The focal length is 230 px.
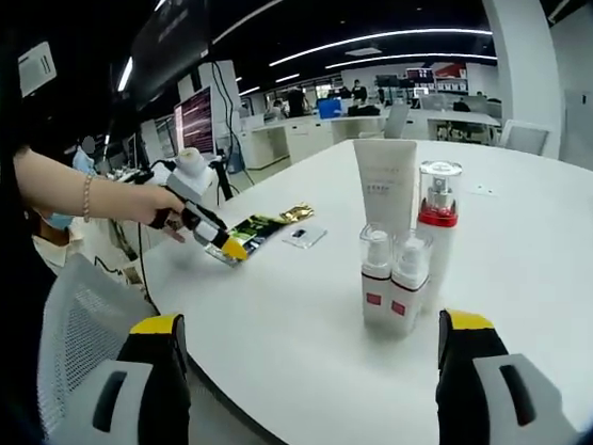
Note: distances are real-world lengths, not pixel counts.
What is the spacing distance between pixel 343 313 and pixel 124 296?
34.9 cm

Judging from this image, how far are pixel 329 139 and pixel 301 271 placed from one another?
8.551 ft

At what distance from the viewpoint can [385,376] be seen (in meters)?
0.172

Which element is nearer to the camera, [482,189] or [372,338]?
[372,338]

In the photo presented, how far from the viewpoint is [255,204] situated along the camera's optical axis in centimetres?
62.5

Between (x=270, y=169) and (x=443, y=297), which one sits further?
(x=270, y=169)

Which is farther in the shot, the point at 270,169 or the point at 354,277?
the point at 270,169

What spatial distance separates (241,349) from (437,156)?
0.845 meters

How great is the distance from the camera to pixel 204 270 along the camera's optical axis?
1.299 ft

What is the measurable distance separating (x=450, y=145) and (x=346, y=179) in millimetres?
608

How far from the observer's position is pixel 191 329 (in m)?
0.275

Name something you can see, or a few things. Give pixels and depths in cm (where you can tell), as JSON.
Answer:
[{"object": "grey mesh chair", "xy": [81, 333]}, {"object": "monitor", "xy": [195, 122], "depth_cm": 68.7}, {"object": "white pillar", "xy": [523, 56]}]

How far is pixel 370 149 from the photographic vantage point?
192mm

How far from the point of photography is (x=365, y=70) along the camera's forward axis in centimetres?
471.9

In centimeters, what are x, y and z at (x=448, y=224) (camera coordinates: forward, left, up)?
(16.2, -13.0, -0.3)

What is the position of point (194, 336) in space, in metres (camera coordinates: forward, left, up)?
(0.261, 0.143, -0.158)

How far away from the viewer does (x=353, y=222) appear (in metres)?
0.433

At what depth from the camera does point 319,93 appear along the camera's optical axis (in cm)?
507.1
